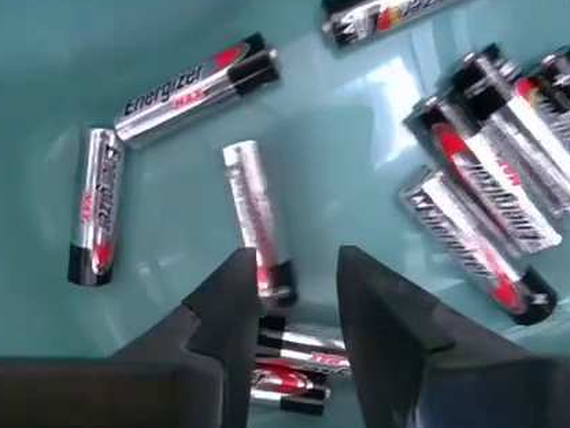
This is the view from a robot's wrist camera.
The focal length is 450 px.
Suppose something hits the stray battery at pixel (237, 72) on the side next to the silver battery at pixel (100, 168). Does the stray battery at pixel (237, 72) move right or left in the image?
right

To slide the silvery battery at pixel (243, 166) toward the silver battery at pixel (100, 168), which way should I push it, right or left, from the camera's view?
left

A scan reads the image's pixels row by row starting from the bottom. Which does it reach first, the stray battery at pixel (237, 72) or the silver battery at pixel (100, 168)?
the silver battery

